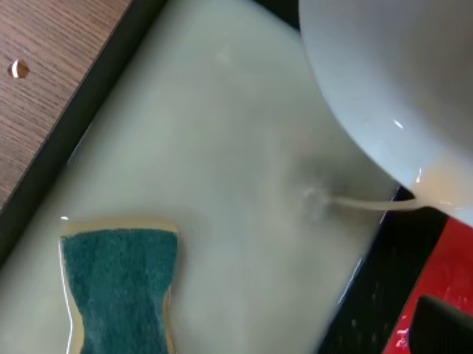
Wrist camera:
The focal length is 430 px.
> Do you know how far the fingertips are from the green sponge? Round it.
11 cm
